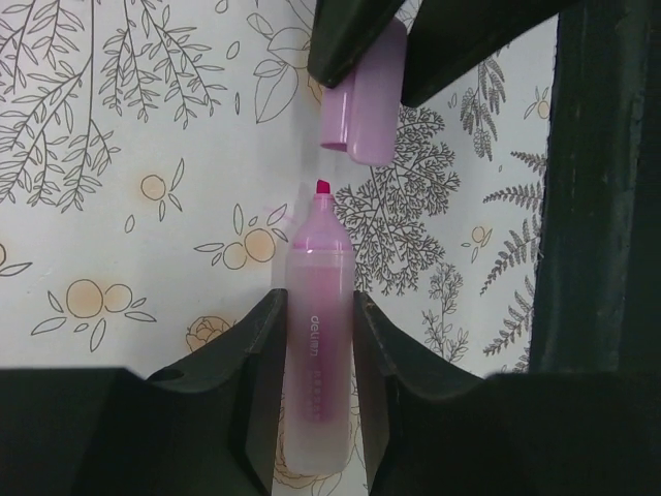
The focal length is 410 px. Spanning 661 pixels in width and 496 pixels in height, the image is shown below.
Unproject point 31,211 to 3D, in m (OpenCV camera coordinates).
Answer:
(-0.091, -0.013, 0.126)

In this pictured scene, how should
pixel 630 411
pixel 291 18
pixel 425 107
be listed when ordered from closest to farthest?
pixel 630 411 < pixel 291 18 < pixel 425 107

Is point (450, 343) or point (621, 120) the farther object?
point (621, 120)

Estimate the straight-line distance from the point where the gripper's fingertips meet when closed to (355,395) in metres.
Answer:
0.048

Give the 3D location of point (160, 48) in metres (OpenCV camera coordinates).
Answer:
(-0.055, -0.069, 0.137)

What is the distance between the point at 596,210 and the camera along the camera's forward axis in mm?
216

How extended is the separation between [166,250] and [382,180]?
0.089 metres

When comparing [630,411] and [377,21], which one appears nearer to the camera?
[630,411]

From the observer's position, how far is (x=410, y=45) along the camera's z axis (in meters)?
0.116

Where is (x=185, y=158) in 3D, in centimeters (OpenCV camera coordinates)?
(-4.8, -3.2, 14.1)

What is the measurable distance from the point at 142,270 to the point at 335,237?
0.067 meters

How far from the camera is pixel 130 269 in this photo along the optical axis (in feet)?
0.448

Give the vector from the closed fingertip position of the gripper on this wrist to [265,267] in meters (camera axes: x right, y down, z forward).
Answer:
(-0.020, -0.012, 0.003)

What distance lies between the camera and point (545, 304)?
206 millimetres

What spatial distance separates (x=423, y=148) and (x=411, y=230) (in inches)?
1.43

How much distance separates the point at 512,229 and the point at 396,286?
6.9 cm

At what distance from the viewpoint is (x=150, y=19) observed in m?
0.135

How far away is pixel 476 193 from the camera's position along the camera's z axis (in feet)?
0.610

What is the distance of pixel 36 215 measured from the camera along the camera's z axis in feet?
0.414

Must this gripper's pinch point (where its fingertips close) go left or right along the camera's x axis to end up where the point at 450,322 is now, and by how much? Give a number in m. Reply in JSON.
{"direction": "right", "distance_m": 0.060}

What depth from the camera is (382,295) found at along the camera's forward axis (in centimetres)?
17.1

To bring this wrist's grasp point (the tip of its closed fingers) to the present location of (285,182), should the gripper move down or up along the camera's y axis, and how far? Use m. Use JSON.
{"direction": "up", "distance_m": 0.044}

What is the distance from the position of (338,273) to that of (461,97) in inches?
4.10

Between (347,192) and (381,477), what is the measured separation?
0.109 meters

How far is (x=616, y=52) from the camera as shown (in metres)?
0.216

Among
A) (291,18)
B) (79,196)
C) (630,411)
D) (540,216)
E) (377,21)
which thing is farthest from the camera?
(540,216)

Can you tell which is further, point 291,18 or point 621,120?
point 621,120
